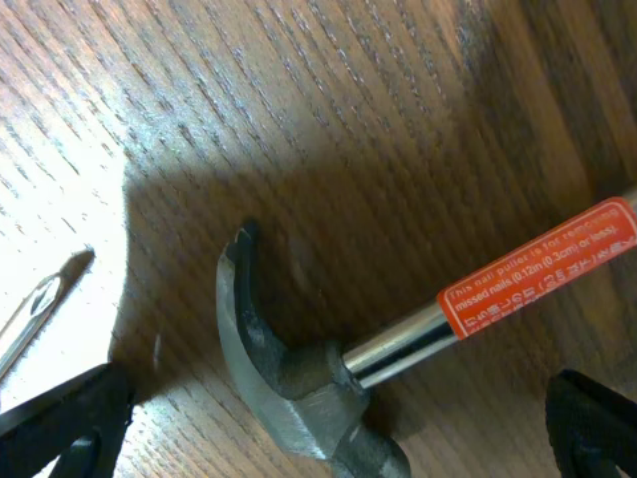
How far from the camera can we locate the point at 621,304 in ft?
0.286

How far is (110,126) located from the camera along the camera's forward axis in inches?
3.05

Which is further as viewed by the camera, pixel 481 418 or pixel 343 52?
pixel 481 418

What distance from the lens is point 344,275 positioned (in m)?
0.087

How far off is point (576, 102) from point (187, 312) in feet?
0.277

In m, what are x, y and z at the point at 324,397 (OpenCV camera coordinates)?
(0.001, 0.030, 0.080)

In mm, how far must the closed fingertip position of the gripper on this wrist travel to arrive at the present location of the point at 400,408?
17

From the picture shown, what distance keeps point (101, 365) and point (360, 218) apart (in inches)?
2.48

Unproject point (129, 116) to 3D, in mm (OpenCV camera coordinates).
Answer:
(-33, -21, 77)

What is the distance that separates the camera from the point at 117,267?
0.088m

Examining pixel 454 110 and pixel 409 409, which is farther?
pixel 409 409

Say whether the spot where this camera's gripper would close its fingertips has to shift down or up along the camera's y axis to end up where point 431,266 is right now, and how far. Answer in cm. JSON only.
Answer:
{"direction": "up", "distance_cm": 2.8}

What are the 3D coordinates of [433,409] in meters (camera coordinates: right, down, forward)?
(0.027, 0.040, 0.099)

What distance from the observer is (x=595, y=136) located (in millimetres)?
75

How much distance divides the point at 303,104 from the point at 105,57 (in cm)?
3.4

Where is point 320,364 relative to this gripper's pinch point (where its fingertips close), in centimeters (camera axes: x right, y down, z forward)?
(-0.3, -1.0, -1.4)

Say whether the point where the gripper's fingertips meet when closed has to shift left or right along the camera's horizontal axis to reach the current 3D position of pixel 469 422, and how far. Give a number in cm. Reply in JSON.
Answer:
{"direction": "right", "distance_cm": 3.2}

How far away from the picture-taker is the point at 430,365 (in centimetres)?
9.4

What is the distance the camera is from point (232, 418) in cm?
10.2

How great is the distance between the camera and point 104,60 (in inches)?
2.89

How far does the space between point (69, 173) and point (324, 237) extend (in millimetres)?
48

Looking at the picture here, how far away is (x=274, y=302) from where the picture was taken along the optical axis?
0.089 meters

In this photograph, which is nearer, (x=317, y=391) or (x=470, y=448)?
(x=317, y=391)
